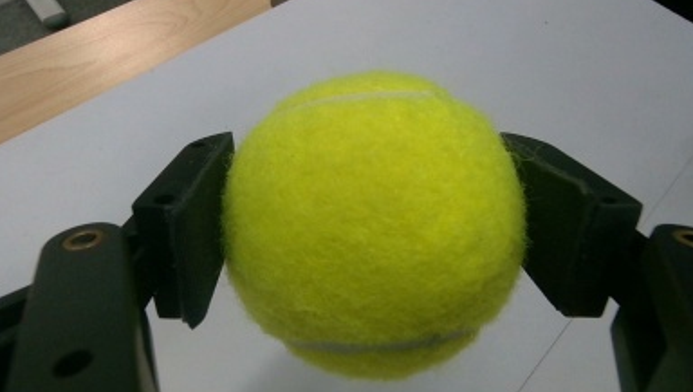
**Determine the distance from the spot at pixel [508, 58] to the spot at pixel [323, 168]. [centimetres]**
Around 28.9cm

**If you measured from the camera, would the spot at pixel [345, 196] or the spot at pixel [508, 58] be closer?**
The spot at pixel [345, 196]

**Please identify which of the spot at pixel [648, 374] and the spot at pixel [340, 64] is nearest the camera.**
The spot at pixel [648, 374]

**Range to the spot at pixel [657, 116] in centimetres?**
Around 30.0cm

